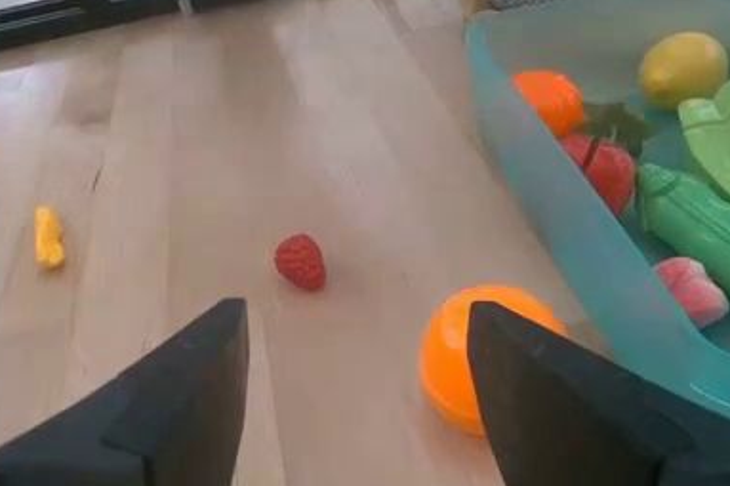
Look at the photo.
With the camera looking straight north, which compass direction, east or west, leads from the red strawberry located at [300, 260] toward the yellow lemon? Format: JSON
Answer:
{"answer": "east"}
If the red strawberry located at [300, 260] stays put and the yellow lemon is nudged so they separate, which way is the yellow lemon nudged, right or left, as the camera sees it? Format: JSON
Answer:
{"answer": "right"}
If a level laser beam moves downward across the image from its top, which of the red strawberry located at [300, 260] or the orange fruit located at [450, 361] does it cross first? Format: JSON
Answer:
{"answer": "the red strawberry"}
